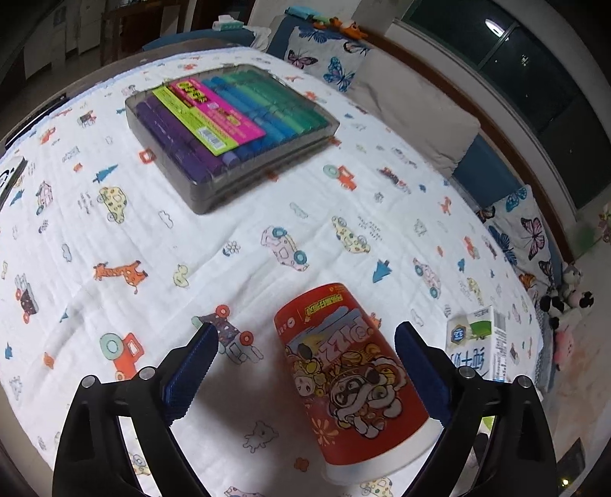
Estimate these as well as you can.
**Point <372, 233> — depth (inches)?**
I'd say 9.6 inches.

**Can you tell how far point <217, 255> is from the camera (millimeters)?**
I'd say 180 millimeters.

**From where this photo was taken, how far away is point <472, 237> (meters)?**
Looks like 0.331 meters.

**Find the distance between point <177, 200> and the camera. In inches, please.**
7.4 inches.

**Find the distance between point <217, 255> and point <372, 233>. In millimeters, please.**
About 158 millimeters apart.

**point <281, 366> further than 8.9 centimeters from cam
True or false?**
True.

